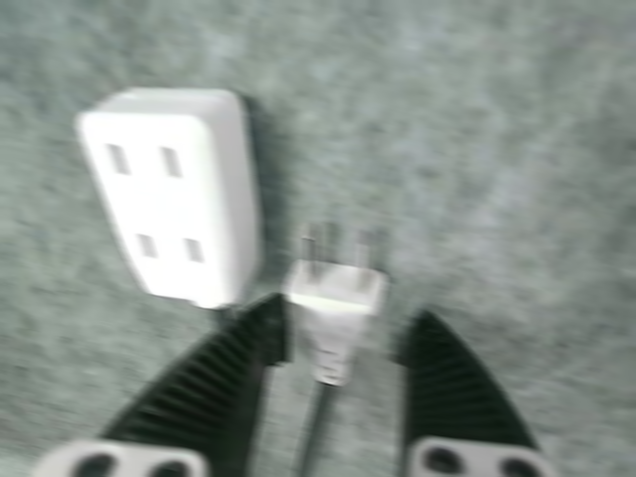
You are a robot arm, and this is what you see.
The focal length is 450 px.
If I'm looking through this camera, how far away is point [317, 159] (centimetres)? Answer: 10.7 cm
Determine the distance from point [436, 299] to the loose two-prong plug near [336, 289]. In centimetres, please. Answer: 2.9 cm
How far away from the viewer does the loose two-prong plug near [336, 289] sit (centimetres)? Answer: 10.9 cm
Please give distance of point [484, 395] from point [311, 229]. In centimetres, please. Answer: 5.3 cm
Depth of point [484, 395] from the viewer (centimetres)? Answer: 8.9 cm
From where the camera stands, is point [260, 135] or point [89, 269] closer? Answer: point [260, 135]
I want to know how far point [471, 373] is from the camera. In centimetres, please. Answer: 9.5 cm
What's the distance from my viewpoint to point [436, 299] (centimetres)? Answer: 11.9 cm
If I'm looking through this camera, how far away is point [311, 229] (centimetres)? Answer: 11.1 cm
